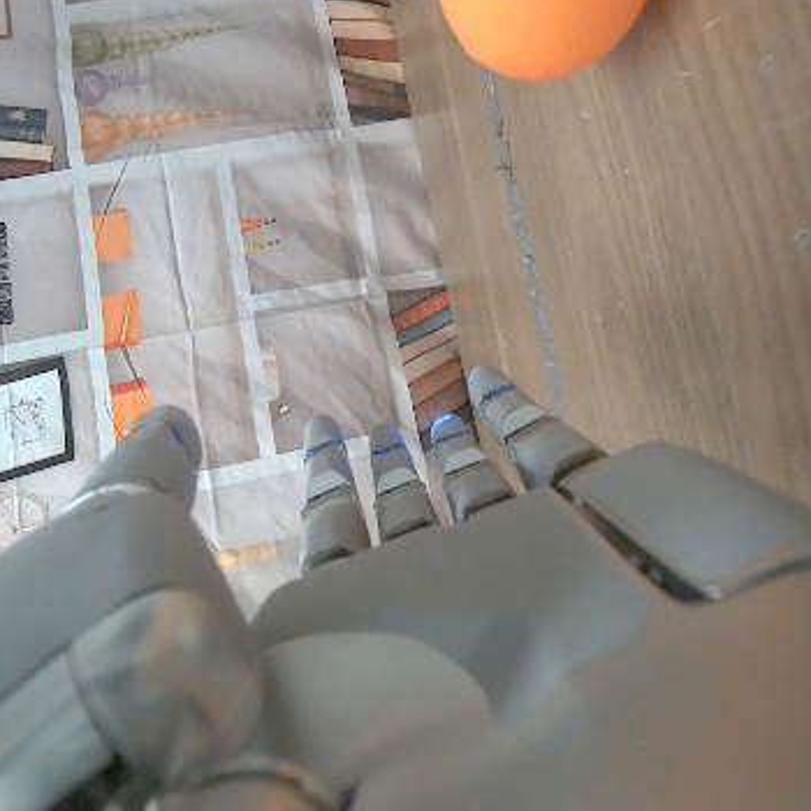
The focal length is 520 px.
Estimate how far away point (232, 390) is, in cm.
55.4
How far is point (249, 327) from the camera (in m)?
0.570
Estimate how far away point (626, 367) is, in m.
0.242
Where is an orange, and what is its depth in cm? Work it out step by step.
Location: (536, 24)
Endpoints: (453, 28), (629, 28)
Size in the image = 629 − 453 = 176 px
Physical size ≈ 5.8 cm
Distance from the camera = focal length × physical size / size in the image = 520 × 5.8 / 176 = 17.1 cm
